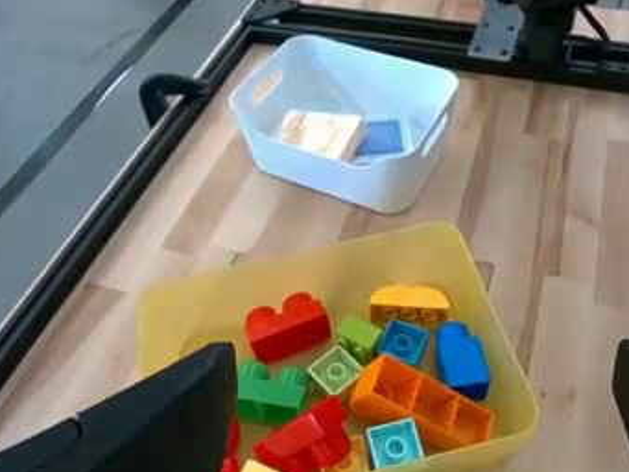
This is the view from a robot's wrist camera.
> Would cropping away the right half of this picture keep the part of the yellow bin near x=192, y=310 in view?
yes
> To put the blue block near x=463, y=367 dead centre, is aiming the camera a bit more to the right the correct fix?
yes
